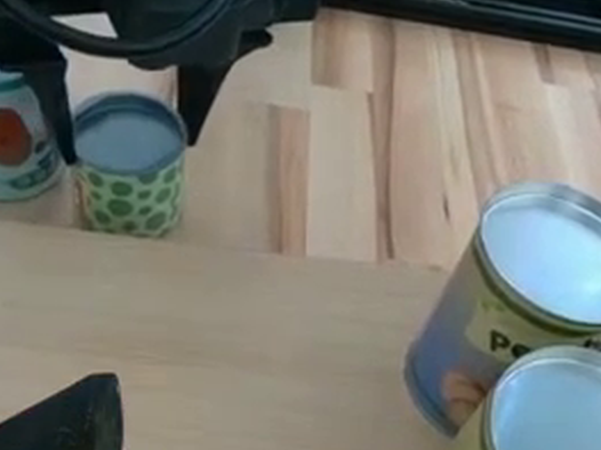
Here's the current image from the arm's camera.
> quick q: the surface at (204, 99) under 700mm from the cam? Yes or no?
yes
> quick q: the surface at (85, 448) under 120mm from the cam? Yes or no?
yes
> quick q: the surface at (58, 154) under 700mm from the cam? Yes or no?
yes
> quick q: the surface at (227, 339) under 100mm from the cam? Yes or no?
no
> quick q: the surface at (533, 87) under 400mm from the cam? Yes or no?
no
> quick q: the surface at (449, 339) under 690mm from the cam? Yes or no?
yes
